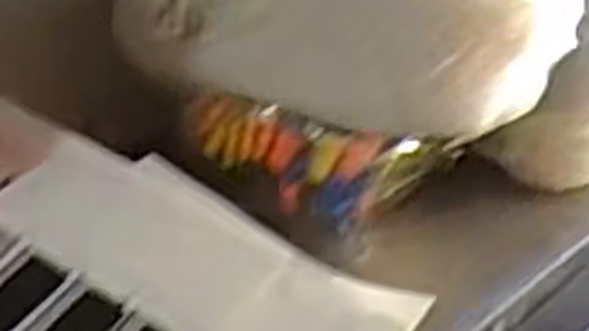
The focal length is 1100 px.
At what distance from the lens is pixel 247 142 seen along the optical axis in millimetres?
607

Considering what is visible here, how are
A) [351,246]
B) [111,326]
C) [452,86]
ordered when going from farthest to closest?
1. [351,246]
2. [452,86]
3. [111,326]

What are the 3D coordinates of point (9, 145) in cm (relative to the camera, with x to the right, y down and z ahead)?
(-14.2, -1.0, 56.3)

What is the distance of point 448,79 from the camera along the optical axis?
49.7 centimetres

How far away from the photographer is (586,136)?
2.043 ft

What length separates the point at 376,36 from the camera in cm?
50.4

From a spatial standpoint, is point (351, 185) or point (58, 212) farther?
point (351, 185)

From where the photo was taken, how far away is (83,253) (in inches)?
19.12

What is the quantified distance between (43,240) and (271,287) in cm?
11.2

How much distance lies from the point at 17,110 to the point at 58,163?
53 mm

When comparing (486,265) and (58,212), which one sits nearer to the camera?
(58,212)

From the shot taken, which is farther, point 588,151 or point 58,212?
point 588,151

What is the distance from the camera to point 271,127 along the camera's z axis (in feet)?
1.943

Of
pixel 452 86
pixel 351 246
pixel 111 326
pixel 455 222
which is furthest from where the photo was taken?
pixel 455 222

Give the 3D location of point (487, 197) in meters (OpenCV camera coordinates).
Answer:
(0.116, 0.019, 0.651)

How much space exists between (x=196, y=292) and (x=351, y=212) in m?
0.135

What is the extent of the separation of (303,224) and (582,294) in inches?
6.09

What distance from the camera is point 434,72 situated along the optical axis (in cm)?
49.7

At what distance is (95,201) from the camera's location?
0.505m

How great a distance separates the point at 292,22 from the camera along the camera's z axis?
541mm

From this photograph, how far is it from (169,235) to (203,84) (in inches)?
5.43

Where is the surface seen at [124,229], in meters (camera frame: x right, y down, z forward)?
(-0.074, 0.028, 0.489)

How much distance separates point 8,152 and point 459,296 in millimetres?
236
